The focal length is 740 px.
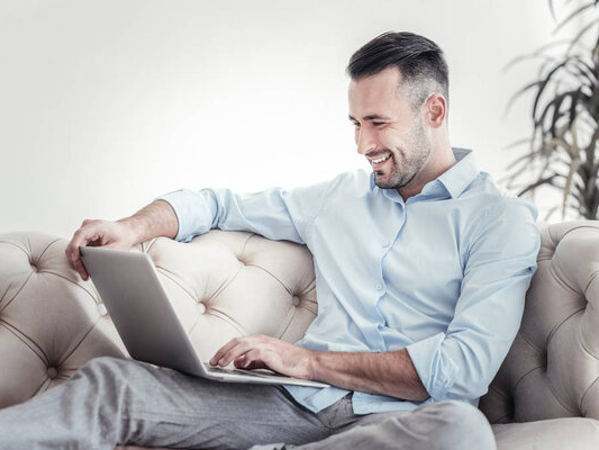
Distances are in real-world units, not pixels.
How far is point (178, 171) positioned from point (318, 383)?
1016 mm

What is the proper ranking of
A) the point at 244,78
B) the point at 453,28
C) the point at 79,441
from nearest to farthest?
1. the point at 79,441
2. the point at 244,78
3. the point at 453,28

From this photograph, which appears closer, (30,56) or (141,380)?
(141,380)

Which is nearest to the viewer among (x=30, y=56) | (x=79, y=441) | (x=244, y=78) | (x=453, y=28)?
(x=79, y=441)

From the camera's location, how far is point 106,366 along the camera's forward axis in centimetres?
135

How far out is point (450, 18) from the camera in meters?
2.84

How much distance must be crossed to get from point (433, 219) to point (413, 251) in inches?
3.4

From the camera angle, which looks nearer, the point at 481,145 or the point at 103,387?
the point at 103,387

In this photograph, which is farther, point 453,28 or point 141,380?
point 453,28

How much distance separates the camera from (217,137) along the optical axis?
236cm

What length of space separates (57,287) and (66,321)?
0.07 metres

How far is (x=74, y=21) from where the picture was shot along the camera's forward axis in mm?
2062

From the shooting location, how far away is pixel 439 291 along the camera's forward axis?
1606 millimetres

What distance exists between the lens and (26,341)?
1516mm

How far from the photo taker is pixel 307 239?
5.96ft

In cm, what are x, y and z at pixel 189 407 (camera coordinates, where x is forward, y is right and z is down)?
(139, -21, 34)

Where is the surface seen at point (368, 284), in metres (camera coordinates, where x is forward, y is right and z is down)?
(1.68, 0.15, 0.13)

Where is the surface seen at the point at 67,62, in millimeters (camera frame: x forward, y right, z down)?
(2054, -642, -451)

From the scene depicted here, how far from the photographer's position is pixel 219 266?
5.66 feet

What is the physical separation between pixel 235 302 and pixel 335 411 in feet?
1.18

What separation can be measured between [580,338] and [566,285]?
13cm

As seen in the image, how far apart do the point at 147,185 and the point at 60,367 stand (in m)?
0.78

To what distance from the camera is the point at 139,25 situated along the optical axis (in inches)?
86.1
